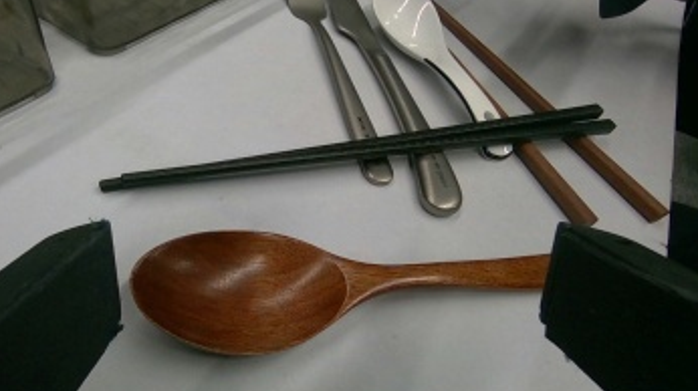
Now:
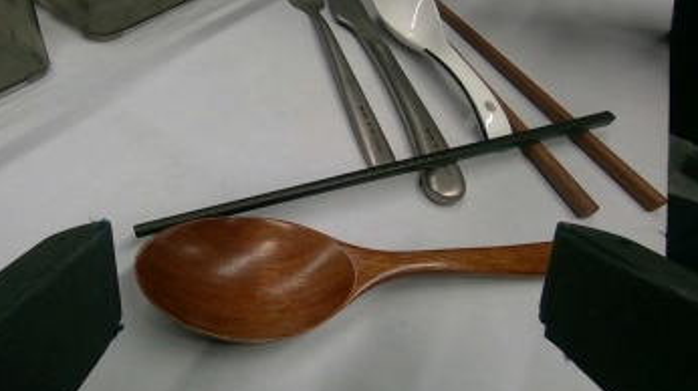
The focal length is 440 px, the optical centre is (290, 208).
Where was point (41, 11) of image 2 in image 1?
[47, 26]
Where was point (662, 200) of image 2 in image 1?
[664, 211]
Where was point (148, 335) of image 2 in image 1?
[144, 348]
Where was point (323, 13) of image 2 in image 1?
[325, 23]
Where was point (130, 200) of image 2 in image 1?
[129, 213]
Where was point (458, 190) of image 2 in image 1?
[455, 202]
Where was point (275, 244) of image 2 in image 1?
[269, 257]
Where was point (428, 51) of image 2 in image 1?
[429, 61]
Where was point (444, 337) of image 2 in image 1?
[436, 350]
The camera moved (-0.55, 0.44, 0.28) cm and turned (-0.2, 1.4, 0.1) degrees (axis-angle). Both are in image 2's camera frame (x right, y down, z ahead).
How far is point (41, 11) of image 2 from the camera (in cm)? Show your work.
Same point in image 1: (47, 26)
Lens distortion: small
Corrected for the turn = (47, 26) rotated by (0.2, -1.4, -0.1) degrees = (32, 22)
Shift in y = 22 - 11 = 11 px
Pixels from centre = 22 - 208 = -186 px
Depth = (focal length * move down - pixels from centre * move ahead) / shift = (440 * 0.44 - (-186) * 0.28) / 11 = (193.6 - (-52.08)) / 11 = 245.68 / 11 = 22.3 cm
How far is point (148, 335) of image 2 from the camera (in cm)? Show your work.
Same point in image 1: (144, 348)
Lens distortion: small
Corrected for the turn = (144, 348) rotated by (0.2, -1.4, -0.1) degrees = (132, 348)
Shift in x = 132 - 148 = -16 px
Pixels from centre = 132 - 290 = -158 px
Depth = (focal length * move right - pixels from centre * move ahead) / shift = (440 * (-0.55) - (-158) * 0.28) / (-16) = (-242 - (-44.24)) / (-16) = -197.76 / (-16) = 12.4 cm
